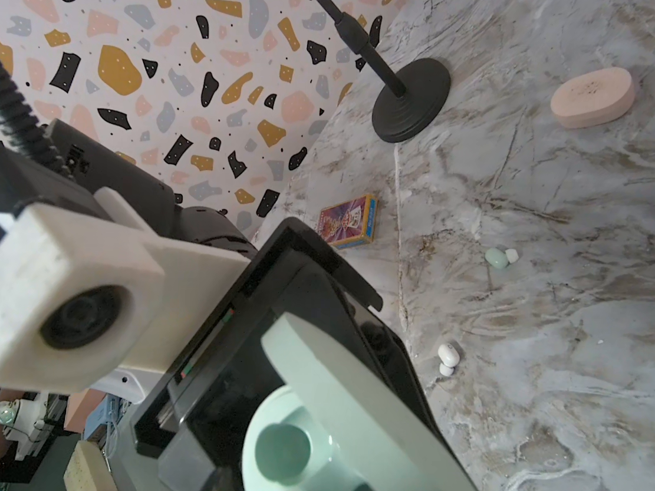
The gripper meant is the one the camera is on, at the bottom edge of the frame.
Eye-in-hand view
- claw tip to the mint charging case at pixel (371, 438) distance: 1.4 inches
